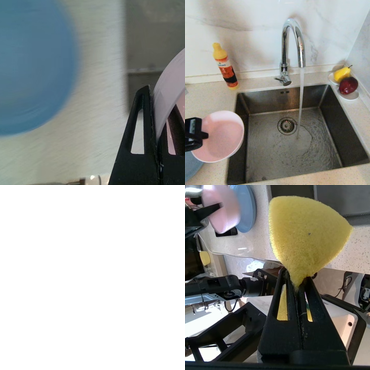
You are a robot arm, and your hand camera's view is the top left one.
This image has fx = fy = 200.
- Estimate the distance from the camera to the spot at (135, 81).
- about 0.294 metres
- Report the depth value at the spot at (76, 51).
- about 0.279 metres
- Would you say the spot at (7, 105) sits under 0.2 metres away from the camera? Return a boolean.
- false
